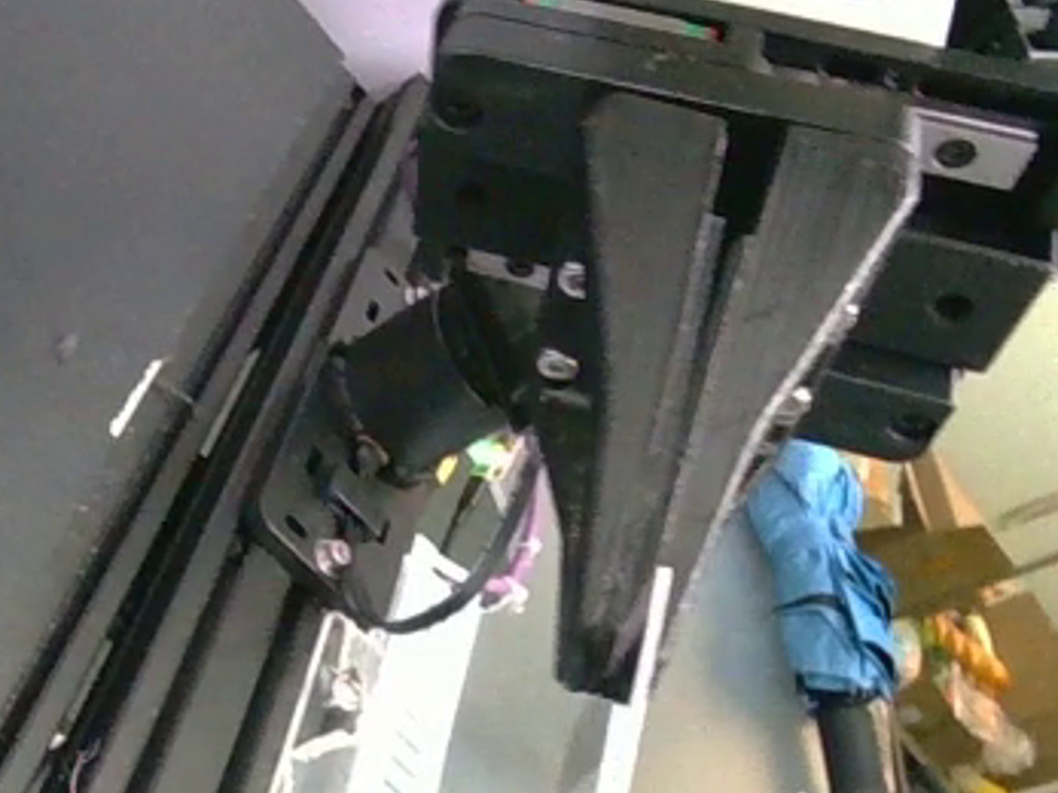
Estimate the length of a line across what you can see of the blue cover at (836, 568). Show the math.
Real span ≈ 6.3 cm
Edge pixels: (777, 585), (871, 559)
Span in the image = √((871 − 777)² + (585 − 559)²) = 98 px
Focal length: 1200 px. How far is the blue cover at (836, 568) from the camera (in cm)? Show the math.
Distance = focal length × real span ÷ span in the image = 1200 × 6.3 ÷ 98 = 77.1 cm
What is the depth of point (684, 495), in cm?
15.1
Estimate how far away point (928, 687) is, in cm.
351.7
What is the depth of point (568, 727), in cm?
53.0
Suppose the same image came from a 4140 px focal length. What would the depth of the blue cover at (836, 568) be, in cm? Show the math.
Distance = focal length × real span ÷ span in the image = 4140 × 6.3 ÷ 98 = 266.1 cm
